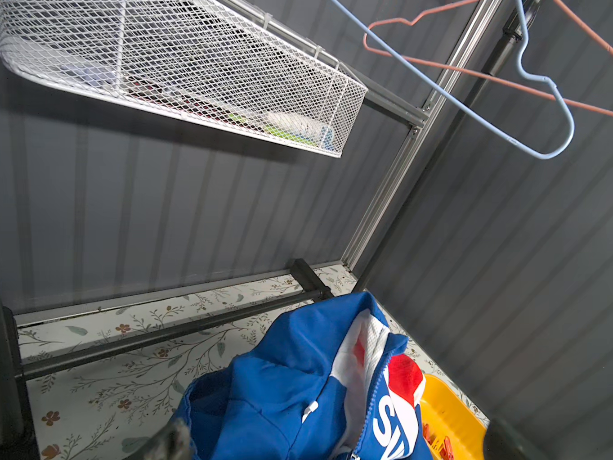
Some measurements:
Say the move that gets the fingers lined up with the blue jacket. Use centimetres. Left 1.7 cm; down 17.1 cm
What is the distance between the camera and the blue jacket (centimetres)? 26.3 cm
